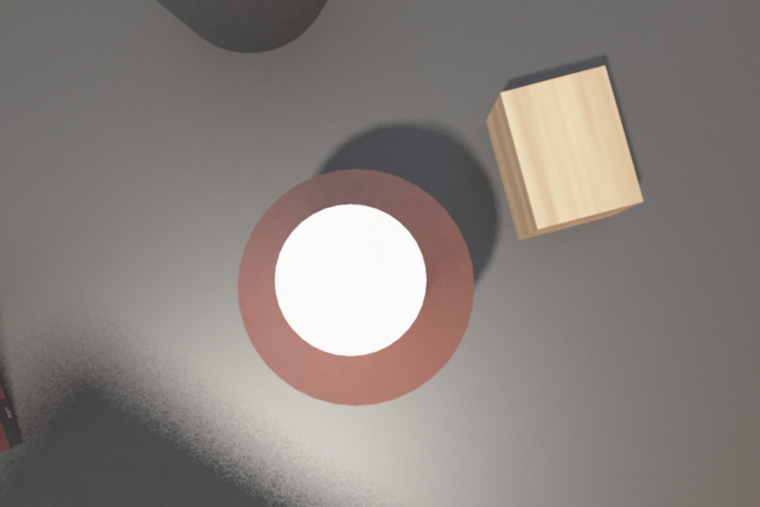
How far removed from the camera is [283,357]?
22.5cm

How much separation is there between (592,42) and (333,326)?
0.601 ft

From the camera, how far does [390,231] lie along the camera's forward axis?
7.67 inches

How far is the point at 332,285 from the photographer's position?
19.4 centimetres

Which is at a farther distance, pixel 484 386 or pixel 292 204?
pixel 484 386

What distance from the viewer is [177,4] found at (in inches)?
10.29

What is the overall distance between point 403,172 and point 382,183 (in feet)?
0.329

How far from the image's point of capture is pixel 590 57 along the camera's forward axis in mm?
333

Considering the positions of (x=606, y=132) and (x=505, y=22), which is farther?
(x=505, y=22)

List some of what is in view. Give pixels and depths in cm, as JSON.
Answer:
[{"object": "bottle", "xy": [355, 287], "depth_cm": 19.4}]

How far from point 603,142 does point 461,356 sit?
8.6 cm

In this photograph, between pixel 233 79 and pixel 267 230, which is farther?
pixel 233 79

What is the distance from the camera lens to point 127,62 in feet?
1.092

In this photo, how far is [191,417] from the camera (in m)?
0.325

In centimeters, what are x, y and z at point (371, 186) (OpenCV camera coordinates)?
(-0.2, -1.6, 22.8)

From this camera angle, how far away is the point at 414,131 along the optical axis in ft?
1.086

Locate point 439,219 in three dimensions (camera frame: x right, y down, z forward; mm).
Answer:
(14, -8, 230)

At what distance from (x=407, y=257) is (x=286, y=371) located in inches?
2.03
